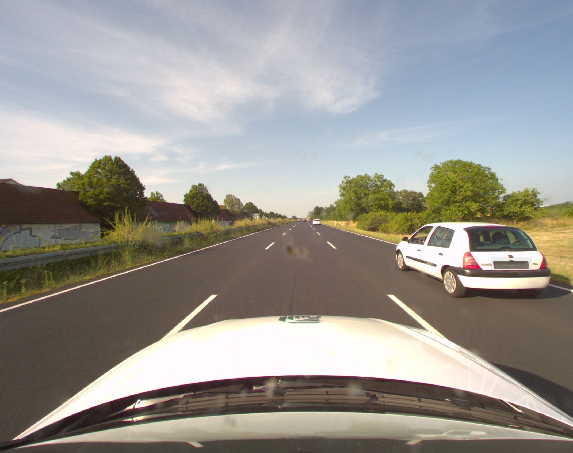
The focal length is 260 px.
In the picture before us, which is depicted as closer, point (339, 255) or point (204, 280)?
point (204, 280)

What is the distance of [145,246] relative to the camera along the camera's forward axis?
12030 mm

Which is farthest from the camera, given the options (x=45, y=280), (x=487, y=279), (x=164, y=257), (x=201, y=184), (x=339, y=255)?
(x=201, y=184)

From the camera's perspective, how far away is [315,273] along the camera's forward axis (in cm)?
702

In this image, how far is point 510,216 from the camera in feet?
121

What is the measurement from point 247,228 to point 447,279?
29139mm

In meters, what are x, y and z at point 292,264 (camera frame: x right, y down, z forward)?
(0.24, 1.24, 8.65)

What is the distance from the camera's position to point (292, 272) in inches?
288

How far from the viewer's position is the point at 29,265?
7184 millimetres

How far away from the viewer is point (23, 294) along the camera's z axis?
5903 mm

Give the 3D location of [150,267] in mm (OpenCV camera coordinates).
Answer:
(-4412, 1324, 8735)

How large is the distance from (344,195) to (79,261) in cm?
3728

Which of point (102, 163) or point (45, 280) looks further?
point (102, 163)

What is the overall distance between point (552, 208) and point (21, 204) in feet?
221

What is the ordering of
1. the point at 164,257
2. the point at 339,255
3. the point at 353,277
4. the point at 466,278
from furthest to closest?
the point at 164,257 → the point at 339,255 → the point at 353,277 → the point at 466,278

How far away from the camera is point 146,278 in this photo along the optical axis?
7121mm

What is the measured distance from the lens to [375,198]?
39.0m

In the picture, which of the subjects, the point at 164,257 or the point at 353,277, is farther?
the point at 164,257

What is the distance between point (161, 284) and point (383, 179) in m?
41.3

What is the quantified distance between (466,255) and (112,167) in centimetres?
4177

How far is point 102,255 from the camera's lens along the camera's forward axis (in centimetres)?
949

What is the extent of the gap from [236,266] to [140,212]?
3540 centimetres

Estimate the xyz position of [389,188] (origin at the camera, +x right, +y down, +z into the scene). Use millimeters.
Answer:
(17483, -6357, 42692)
